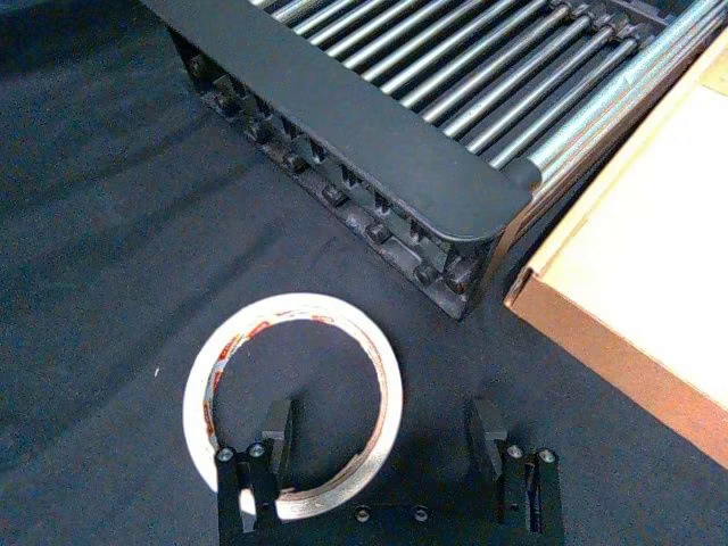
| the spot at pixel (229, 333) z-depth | 8.0 in |
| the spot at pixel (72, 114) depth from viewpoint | 11.3 in |
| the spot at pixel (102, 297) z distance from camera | 8.9 in |
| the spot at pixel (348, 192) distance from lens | 8.7 in |
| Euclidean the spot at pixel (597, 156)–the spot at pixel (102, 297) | 9.8 in |
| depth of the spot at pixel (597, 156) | 8.0 in |
